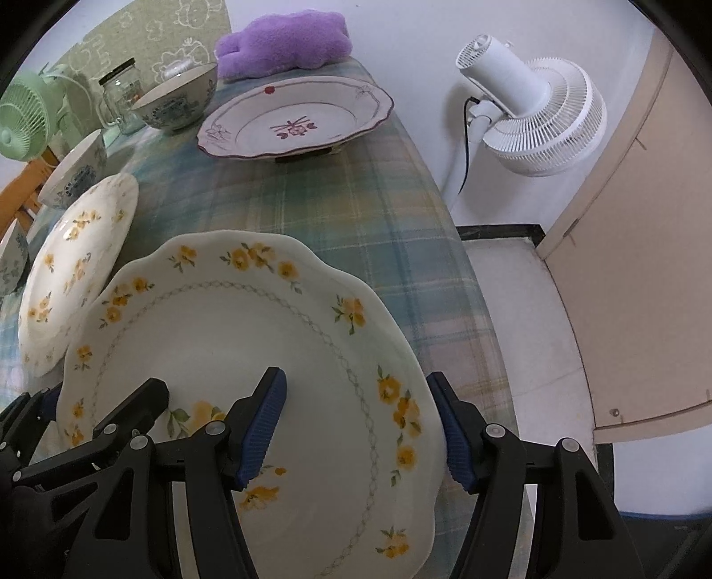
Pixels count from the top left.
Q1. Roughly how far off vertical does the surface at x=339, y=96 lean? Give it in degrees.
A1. 46 degrees

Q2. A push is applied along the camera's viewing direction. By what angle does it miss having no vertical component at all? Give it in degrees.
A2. 63 degrees

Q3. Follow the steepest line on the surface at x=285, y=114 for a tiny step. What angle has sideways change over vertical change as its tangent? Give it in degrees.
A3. 86 degrees

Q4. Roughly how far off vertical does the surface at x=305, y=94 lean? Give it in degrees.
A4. 46 degrees

